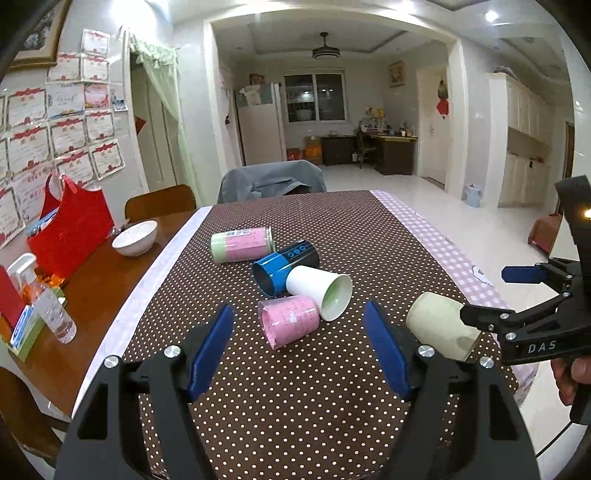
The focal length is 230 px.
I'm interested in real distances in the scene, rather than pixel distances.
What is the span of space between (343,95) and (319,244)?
4954 millimetres

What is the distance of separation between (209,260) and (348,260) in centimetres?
31.3

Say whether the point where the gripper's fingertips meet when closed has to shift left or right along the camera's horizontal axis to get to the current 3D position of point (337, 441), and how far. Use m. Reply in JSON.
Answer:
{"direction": "right", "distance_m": 0.044}

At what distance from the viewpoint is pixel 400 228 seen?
55.0 cm

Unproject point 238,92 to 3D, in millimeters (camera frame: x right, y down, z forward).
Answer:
(-952, -2550, 3006)

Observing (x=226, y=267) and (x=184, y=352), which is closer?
(x=184, y=352)

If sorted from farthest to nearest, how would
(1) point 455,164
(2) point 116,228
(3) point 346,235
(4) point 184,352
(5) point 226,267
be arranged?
(1) point 455,164, (2) point 116,228, (3) point 346,235, (5) point 226,267, (4) point 184,352

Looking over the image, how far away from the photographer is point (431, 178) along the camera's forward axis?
3.449 m

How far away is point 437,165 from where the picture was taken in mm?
3185

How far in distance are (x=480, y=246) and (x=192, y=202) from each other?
227.4 centimetres

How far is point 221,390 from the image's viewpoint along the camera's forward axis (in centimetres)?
23.6

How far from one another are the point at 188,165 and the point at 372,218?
2.134 m

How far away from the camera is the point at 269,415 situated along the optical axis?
0.674 feet

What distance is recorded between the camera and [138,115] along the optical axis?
62.84 inches

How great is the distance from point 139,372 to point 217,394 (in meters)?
0.214

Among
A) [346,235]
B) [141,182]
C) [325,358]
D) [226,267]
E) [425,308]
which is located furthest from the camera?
[141,182]

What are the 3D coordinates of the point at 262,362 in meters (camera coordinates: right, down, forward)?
(-0.045, 0.152, 0.273)

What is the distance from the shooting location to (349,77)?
3.840m

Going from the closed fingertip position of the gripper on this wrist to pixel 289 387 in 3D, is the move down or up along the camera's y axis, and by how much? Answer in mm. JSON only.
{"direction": "down", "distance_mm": 135}

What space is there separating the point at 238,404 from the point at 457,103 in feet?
11.646

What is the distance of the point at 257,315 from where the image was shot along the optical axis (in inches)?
13.82

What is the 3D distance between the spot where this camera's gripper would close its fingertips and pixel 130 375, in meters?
0.097

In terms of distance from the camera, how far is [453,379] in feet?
0.201

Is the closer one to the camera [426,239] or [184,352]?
[184,352]

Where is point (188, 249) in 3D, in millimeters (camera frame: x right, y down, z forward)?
(-286, 3, 557)

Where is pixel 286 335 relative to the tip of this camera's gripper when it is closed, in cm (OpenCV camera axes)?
(-1.2, 7.3, 13.7)

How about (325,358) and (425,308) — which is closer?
(425,308)
